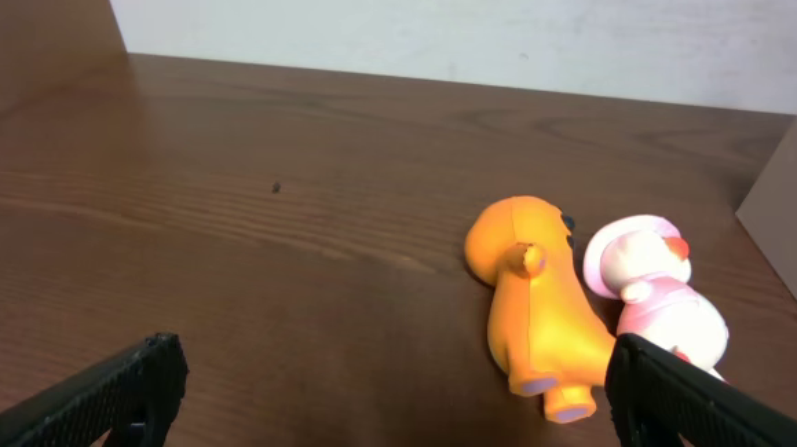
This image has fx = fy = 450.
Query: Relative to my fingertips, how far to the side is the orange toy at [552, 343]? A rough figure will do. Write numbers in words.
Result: Right: eight centimetres
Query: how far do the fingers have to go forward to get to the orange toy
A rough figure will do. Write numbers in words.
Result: Ten centimetres
